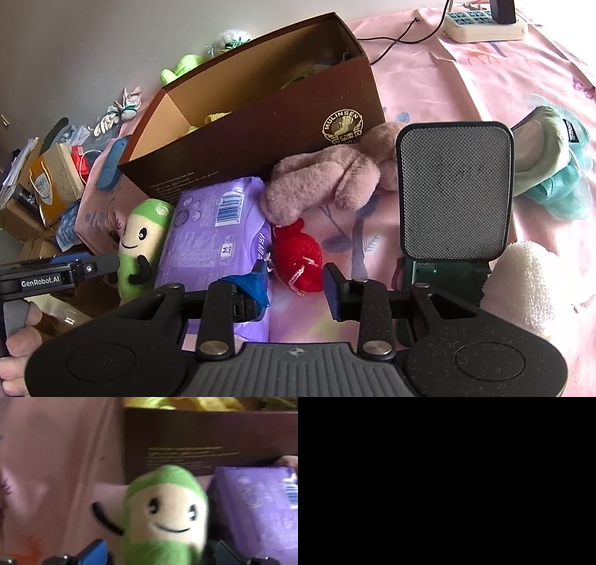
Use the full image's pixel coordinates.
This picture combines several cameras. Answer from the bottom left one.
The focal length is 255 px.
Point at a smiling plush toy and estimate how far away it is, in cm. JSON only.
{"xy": [164, 539], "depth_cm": 18.5}
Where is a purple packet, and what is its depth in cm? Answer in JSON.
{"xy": [270, 515], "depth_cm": 21.0}
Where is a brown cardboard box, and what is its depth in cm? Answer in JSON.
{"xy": [226, 446], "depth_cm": 26.3}
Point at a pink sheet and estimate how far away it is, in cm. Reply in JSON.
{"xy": [48, 446], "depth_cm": 33.6}
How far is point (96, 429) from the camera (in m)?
0.359
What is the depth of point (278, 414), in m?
0.231
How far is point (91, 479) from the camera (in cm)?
30.0
